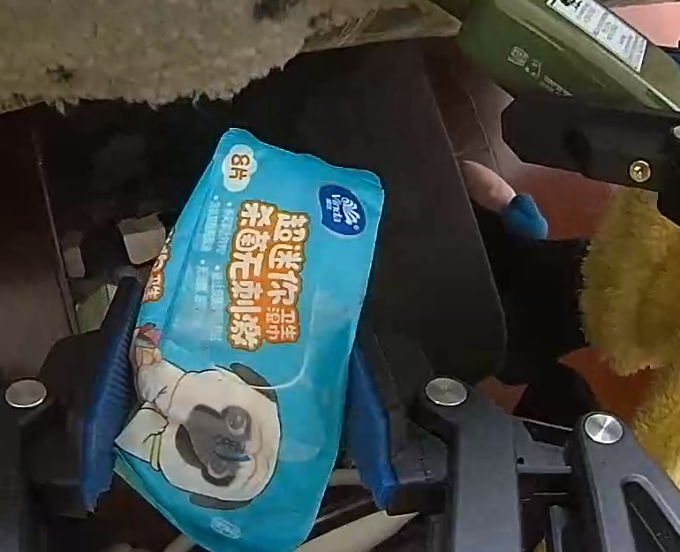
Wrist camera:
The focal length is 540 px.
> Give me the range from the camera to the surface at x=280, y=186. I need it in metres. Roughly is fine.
0.11 metres
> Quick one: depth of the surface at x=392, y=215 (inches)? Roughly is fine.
10 inches
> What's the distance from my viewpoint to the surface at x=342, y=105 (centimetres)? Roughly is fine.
26 centimetres
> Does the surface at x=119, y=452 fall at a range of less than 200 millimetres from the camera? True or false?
true
